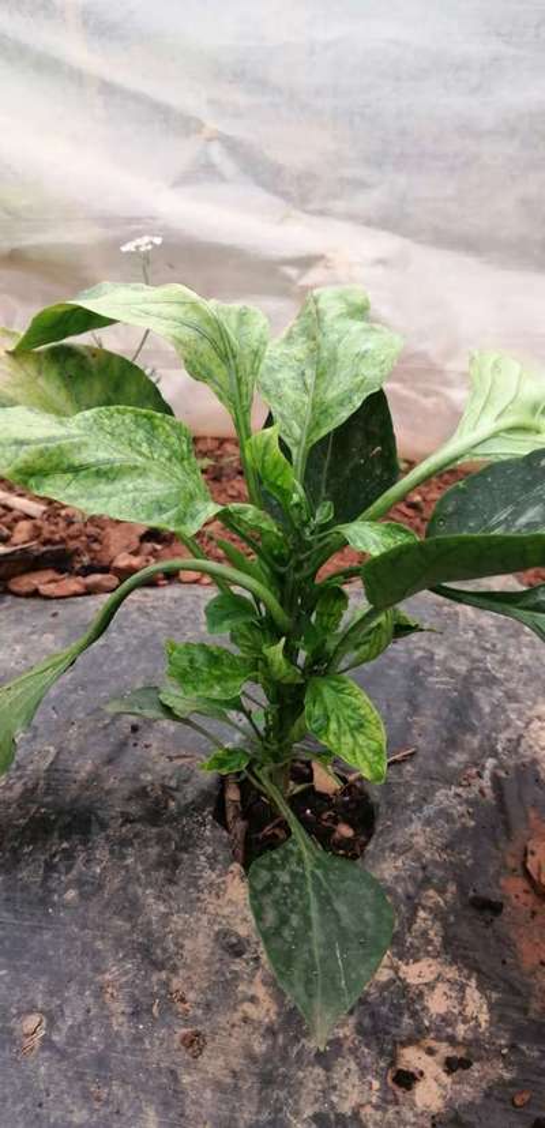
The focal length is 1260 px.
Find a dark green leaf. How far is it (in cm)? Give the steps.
Location: (319, 928)
Endpoints: (292, 838), (324, 1045)
Span in pixels = sqrt((324 - 292)^2 + (1045 - 838)^2) = 209 px
Physical span: about 9.6 cm
Depth = focal length * physical span / span in pixels = 1260 * 9.6 / 209 = 57.9 cm
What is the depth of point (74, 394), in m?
0.633
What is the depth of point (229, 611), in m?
0.581
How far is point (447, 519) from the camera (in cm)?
60.6
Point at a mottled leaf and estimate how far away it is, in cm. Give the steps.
Location: (175, 320)
Endpoints: (44, 309), (262, 356)
Span in pixels = sqrt((262 - 44)^2 + (356 - 309)^2) = 223 px
Physical span: about 10.7 cm
Depth = focal length * physical span / span in pixels = 1260 * 10.7 / 223 = 60.5 cm
